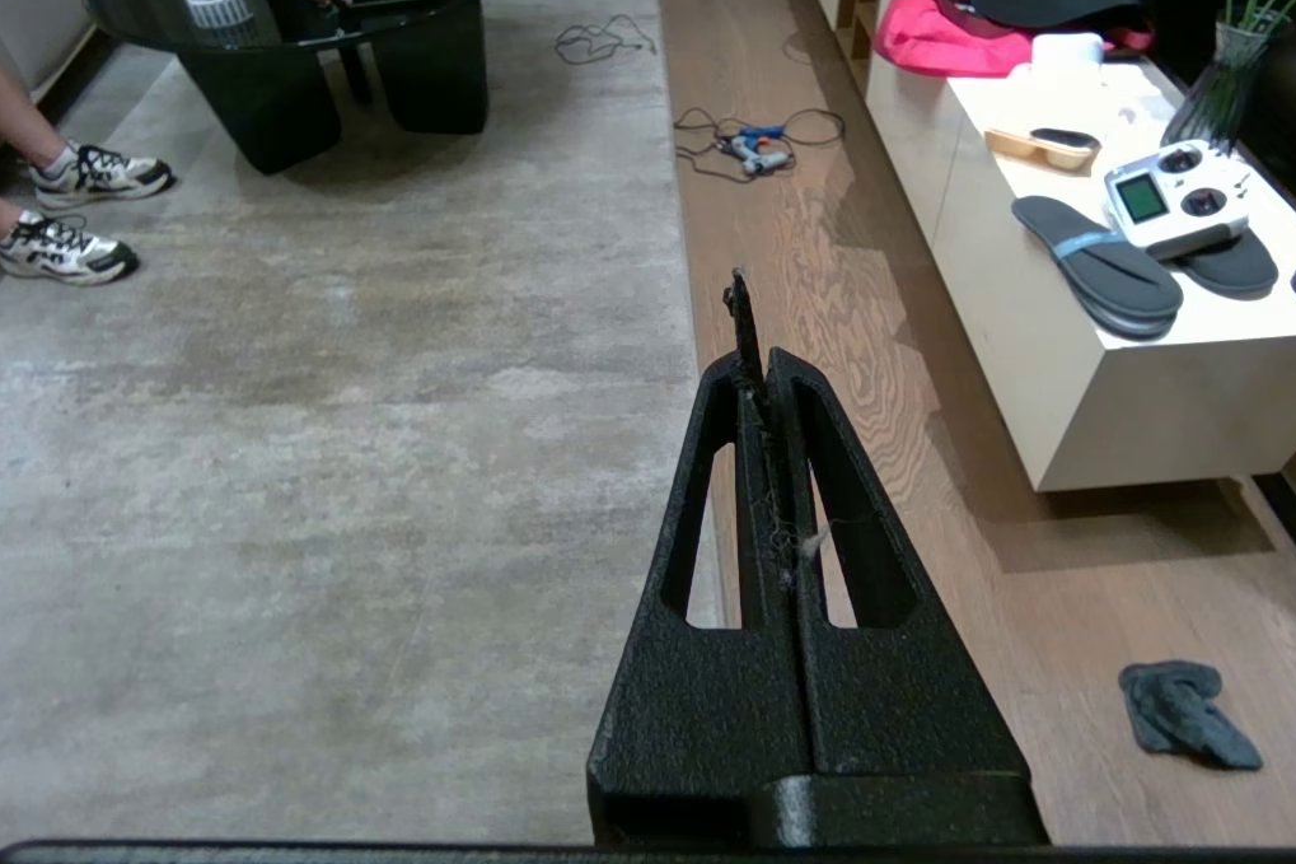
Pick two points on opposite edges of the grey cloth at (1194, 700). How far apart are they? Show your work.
Real span ≈ 11.9 cm
Edges: (1184, 754), (1202, 665)
Span in the image = √((1202 − 1184)² + (754 − 665)²) = 91 px
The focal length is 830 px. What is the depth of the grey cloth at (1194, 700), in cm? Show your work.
Depth = focal length × real span / span in the image = 830 × 11.9 / 91 = 108.5 cm
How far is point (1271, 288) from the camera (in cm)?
103.1
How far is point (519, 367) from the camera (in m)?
1.510
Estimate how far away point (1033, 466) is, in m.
1.181
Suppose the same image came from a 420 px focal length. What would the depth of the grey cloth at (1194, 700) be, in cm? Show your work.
Depth = focal length × real span / span in the image = 420 × 11.9 / 91 = 54.9 cm
